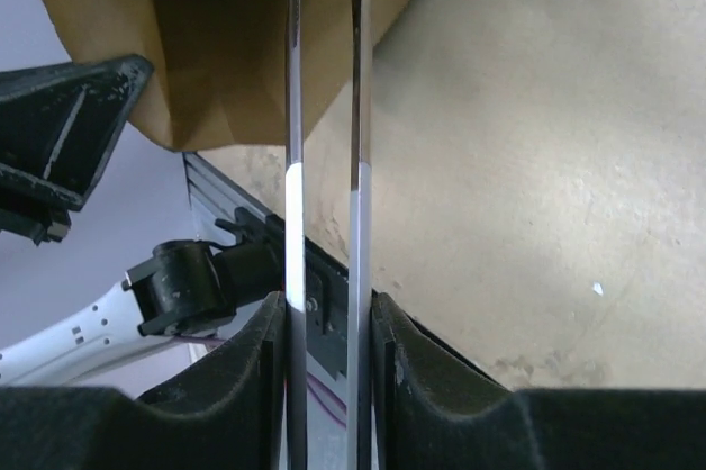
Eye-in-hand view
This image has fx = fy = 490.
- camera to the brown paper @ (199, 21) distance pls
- 27.4 cm.
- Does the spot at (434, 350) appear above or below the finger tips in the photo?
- Below.
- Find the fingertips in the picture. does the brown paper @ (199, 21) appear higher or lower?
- Higher.
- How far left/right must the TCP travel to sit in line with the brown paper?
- 7.6 cm left.
